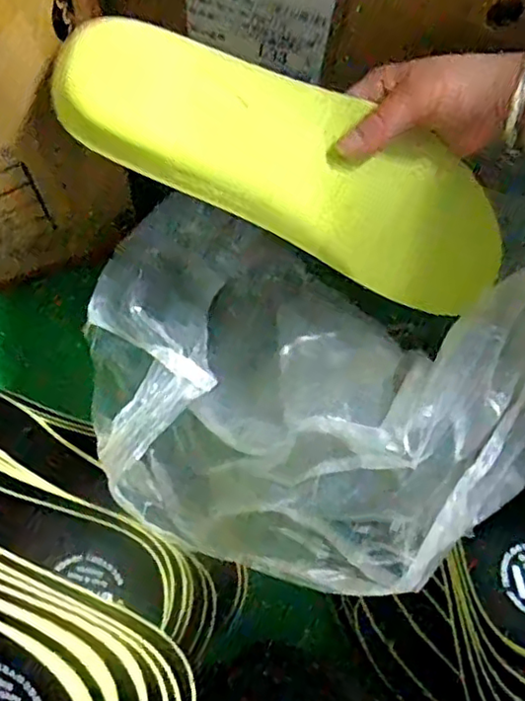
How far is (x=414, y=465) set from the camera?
26.9 centimetres

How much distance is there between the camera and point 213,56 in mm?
331

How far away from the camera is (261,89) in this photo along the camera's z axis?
1.117 feet

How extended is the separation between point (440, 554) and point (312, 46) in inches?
12.76

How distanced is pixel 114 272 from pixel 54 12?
17.7 centimetres

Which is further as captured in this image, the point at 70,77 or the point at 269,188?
the point at 269,188

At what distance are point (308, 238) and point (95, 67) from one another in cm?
14.5

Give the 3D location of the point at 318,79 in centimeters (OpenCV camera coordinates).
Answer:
(4.0, -19.3, 44.4)

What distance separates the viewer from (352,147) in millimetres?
352

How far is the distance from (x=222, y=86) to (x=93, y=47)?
68 millimetres

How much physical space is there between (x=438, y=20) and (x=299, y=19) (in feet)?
0.296

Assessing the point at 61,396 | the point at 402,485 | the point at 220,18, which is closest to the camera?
the point at 402,485

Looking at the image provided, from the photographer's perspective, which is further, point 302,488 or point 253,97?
point 253,97

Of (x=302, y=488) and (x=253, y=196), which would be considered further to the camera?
(x=253, y=196)

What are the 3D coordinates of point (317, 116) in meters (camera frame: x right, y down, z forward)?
(0.031, -0.131, 0.352)

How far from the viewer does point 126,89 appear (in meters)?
0.321

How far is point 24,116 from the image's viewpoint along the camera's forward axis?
1.166 feet

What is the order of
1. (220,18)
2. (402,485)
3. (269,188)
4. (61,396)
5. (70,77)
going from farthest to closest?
(61,396) > (220,18) > (269,188) > (70,77) > (402,485)

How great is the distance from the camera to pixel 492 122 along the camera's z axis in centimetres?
35.9

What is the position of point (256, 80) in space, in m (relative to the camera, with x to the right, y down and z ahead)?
(-0.004, -0.147, 0.339)

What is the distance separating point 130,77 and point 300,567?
0.860 ft

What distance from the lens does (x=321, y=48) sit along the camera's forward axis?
41.9 cm

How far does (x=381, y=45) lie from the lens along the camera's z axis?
40.5 cm
